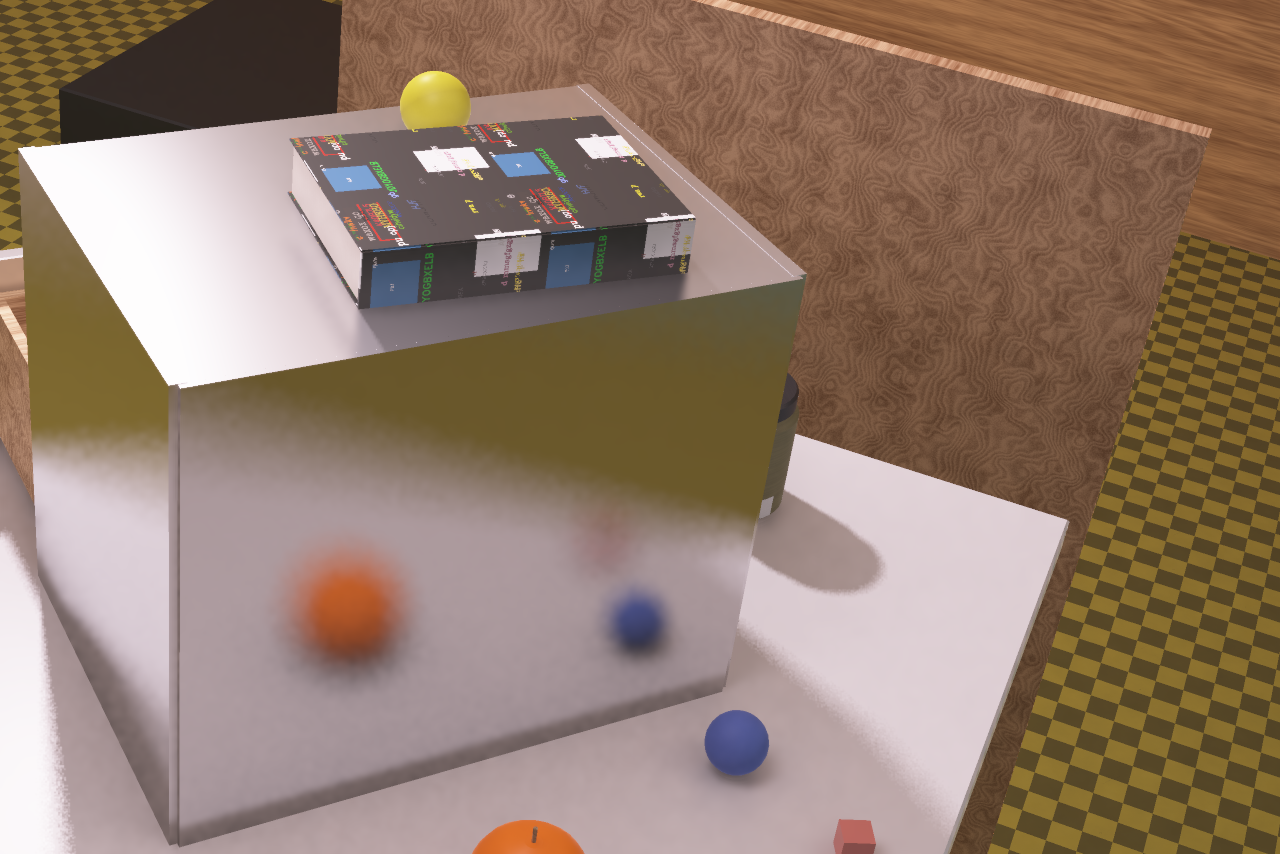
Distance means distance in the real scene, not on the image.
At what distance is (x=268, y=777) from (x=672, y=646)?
266 mm

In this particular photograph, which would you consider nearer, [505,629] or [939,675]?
[505,629]

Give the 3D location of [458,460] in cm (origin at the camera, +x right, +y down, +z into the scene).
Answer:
(-9.8, 1.8, 108.4)

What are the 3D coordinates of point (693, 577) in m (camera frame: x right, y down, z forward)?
(0.033, 0.092, 1.233)

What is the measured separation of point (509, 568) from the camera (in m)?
1.15

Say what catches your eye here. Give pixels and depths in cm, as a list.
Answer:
- ball (435, 101): 119.5 cm
- cube (854, 837): 118.5 cm

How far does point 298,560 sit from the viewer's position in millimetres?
1065

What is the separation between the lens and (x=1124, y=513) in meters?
3.20

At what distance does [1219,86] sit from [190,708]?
324.4 cm

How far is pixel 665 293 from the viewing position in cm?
110.6

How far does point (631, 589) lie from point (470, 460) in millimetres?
170

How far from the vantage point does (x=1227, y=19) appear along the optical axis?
384.5 cm

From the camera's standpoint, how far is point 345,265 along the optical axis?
1.07m

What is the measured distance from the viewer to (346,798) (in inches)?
46.64

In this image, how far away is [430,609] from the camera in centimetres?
113.4

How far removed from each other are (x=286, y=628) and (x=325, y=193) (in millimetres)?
235

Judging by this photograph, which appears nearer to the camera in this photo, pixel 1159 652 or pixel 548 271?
pixel 548 271
